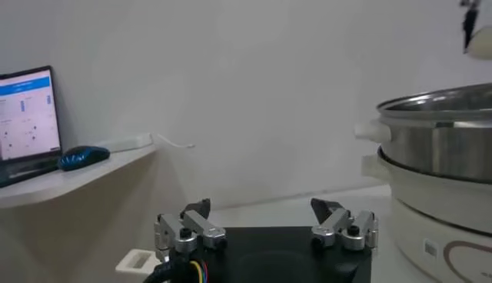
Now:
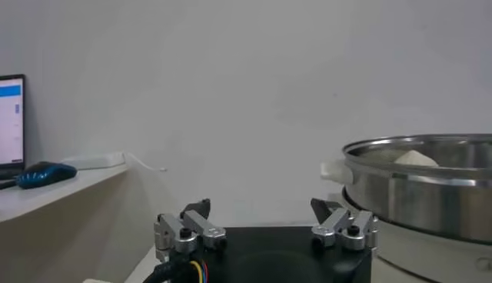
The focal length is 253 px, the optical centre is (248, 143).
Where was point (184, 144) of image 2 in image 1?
[209, 120]
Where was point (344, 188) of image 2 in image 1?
[380, 149]
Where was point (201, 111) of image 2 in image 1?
[222, 84]
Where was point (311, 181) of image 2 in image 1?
[340, 148]
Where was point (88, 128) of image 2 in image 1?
[115, 112]
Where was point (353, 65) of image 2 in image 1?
[380, 19]
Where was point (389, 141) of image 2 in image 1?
[430, 96]
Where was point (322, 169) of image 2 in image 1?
[356, 129]
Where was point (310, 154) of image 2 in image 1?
[338, 119]
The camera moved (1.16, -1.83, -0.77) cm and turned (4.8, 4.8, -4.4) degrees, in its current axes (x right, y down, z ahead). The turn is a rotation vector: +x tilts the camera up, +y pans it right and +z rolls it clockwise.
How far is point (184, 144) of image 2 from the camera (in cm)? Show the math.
Same point in image 1: (209, 120)
Lens distortion: small
With the camera's turn undone = (209, 120) rotated by (-4.8, -4.8, 4.4) degrees = (188, 137)
Shift in y = 137 - 144 = -7 px, too small to triangulate
Depth by eye ≈ 64.7 cm
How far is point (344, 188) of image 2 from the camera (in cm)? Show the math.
Same point in image 1: (380, 149)
Lens distortion: small
With the camera's turn undone = (380, 149) rotated by (-4.8, -4.8, 4.4) degrees = (353, 179)
Shift in x = 353 - 344 = 9 px, too small to triangulate
Depth by eye ≈ 39.8 cm
